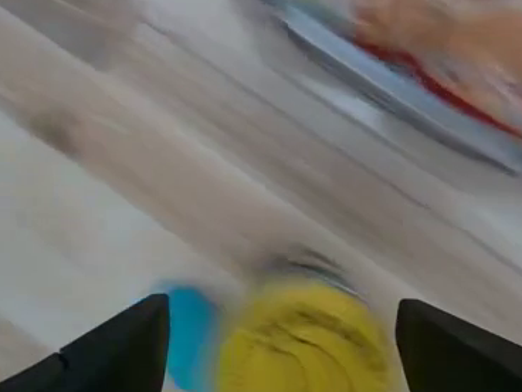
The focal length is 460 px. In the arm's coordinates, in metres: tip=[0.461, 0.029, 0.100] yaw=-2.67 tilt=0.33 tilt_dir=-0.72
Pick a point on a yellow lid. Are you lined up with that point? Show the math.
Yellow lid: at (302, 378)
Where the gripper would land: (287, 314)
Offset right in the picture ≈ 0.003 m
Offset up in the picture ≈ -0.015 m
Picture right, in the arm's axes = (cos(yaw), sin(yaw)) = (cos(-2.67), sin(-2.67)) = (-0.891, -0.454)
Picture up, in the arm's axes = (-sin(yaw), cos(yaw)) = (0.454, -0.891)
Move = offset right · picture right + offset up · picture up = 0.003 · (-0.891, -0.454) + (-0.015) · (0.454, -0.891) = (-0.009, 0.012) m
Target = tip + move = (0.461, 0.029) + (-0.009, 0.012) = (0.452, 0.041) m
Distance to move = √((-0.009)² + 0.012²) = 0.015 m
Lined up (within 0.02 m)? 0.015 < 0.02, so yes
